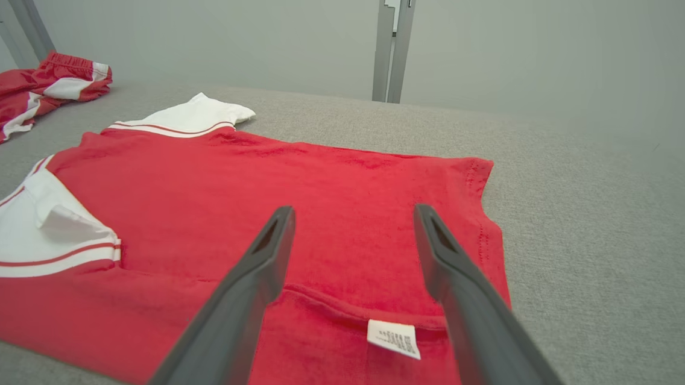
Pixel (52, 81) appears at a camera distance of 41.1cm.
Measured in 3D, the distance from the white care label at (393, 338) to pixel (100, 68) is 56.1cm.
In this image, the depth of the white care label at (393, 338) is roughly 16.0cm.
Pixel (666, 270) has a depth from the camera of 22.4cm.
Looking through the camera, pixel (100, 68) is about 44.5cm away.
Seen from the camera, pixel (154, 120) lies at a depth of 36.6cm.
The distance of pixel (154, 120) from pixel (666, 270) is about 53.3cm.
